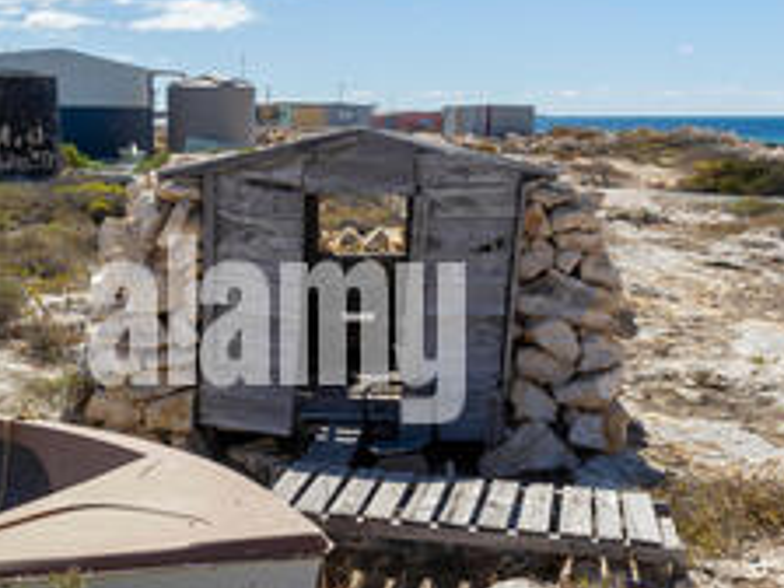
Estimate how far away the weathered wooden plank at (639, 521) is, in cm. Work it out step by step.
Endpoints: (636, 491), (646, 545)
Physical size ≈ 33.2 cm
Size in pixels = √((646 − 636)² + (545 − 491)²) = 55 px
Focal length ≈ 940 px
Distance = focal length × physical size / size in pixels = 940 × 33.2 / 55 = 567.4 cm
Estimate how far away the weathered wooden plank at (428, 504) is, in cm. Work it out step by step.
Endpoints: (438, 478), (414, 523)
Physical size ≈ 33.0 cm
Size in pixels = √((438 − 414)² + (523 − 478)²) = 51 px
Distance = focal length × physical size / size in pixels = 940 × 33.0 / 51 = 608.2 cm
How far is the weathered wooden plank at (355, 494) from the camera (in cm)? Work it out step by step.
Endpoints: (367, 472), (340, 516)
Physical size ≈ 33.4 cm
Size in pixels = √((367 − 340)² + (516 − 472)²) = 52 px
Distance = focal length × physical size / size in pixels = 940 × 33.4 / 52 = 603.8 cm
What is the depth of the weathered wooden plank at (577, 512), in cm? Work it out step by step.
Endpoints: (575, 486), (575, 538)
Physical size ≈ 31.7 cm
Size in pixels = 538 − 486 = 52 px
Distance = focal length × physical size / size in pixels = 940 × 31.7 / 52 = 573.0 cm
